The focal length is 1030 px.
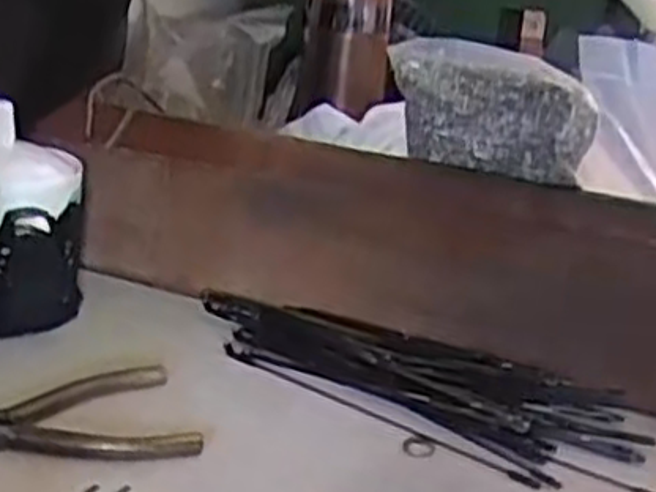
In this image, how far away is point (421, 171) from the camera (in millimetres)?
607

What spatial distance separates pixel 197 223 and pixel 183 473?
23.0 cm

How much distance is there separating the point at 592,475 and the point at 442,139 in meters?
0.21

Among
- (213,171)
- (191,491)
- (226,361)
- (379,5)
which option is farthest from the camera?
(379,5)

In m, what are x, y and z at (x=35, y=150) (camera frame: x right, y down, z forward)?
(-0.173, -0.056, 0.605)

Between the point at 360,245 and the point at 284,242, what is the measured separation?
52 millimetres

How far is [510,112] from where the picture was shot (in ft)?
1.92

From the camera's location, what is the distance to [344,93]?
0.78 meters

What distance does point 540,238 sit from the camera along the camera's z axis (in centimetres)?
58.7

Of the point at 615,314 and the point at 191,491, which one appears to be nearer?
the point at 191,491

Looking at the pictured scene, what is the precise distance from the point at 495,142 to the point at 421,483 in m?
0.20

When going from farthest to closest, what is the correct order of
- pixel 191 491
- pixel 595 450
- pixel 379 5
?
pixel 379 5
pixel 595 450
pixel 191 491

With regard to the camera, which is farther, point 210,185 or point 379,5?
point 379,5

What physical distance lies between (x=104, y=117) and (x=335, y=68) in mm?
191

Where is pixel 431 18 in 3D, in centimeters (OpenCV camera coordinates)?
(9.7, -21.5, 98.4)

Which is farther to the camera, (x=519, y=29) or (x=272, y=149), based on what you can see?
(x=519, y=29)

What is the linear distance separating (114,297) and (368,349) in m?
0.19

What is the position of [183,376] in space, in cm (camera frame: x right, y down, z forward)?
(-8.0, 7.2, 56.8)

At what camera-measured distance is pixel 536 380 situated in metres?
0.57

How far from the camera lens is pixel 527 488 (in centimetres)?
49.8

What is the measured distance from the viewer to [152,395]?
21.31 inches

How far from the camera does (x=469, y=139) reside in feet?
1.97

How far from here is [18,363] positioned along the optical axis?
0.60 metres
